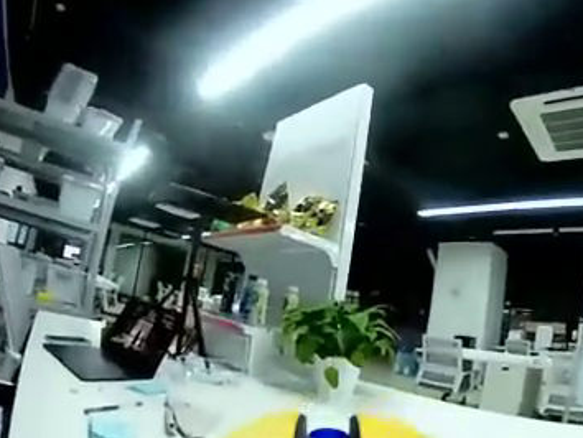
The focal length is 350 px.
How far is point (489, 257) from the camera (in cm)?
538.9
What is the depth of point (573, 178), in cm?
289.4
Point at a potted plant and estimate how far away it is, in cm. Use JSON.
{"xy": [338, 336], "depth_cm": 96.2}
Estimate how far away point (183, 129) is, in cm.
366.6
